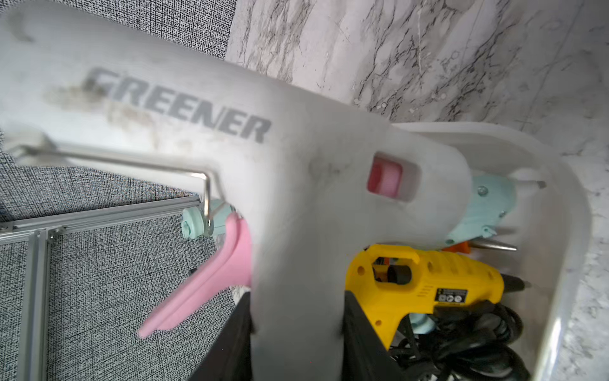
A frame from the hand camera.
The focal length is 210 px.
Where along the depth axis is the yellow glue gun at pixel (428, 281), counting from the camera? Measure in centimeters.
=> 11.4 centimeters
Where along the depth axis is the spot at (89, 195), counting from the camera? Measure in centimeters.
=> 59.4 centimeters
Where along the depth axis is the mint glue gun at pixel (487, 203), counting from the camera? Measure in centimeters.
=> 13.3 centimeters
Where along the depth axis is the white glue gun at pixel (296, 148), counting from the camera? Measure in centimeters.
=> 6.1 centimeters
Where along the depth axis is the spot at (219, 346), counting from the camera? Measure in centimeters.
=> 6.5 centimeters
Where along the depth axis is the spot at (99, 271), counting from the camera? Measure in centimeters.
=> 55.0 centimeters
